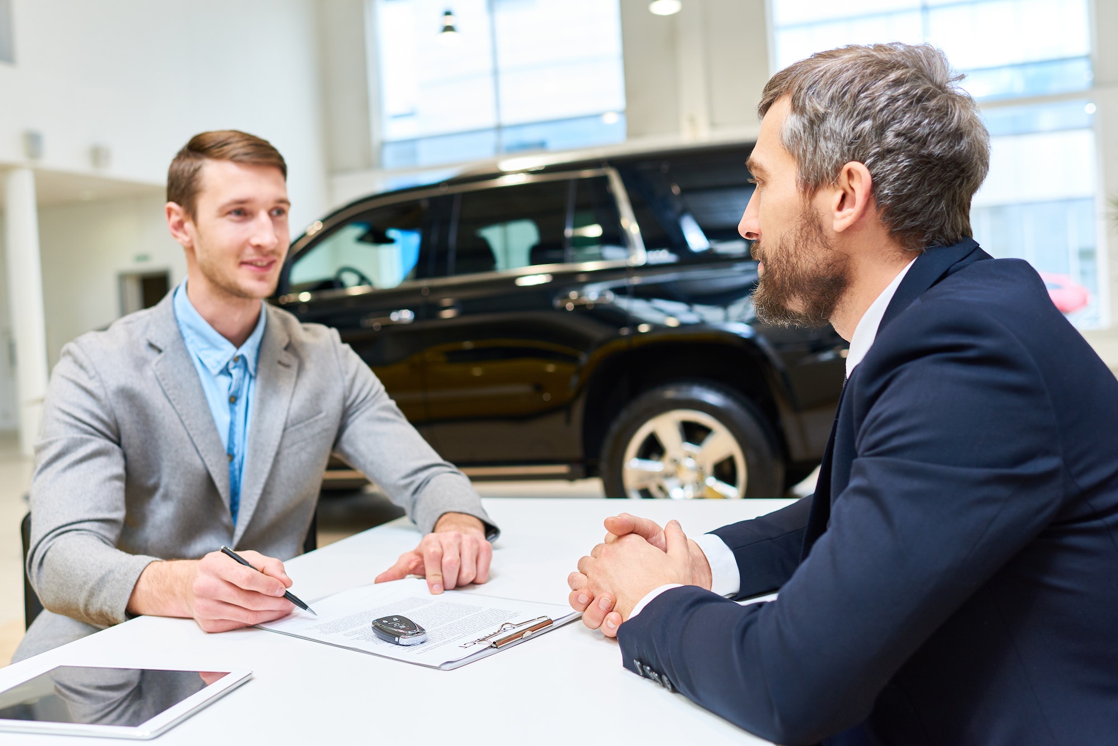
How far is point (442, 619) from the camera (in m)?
1.12
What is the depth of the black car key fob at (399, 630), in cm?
103.8
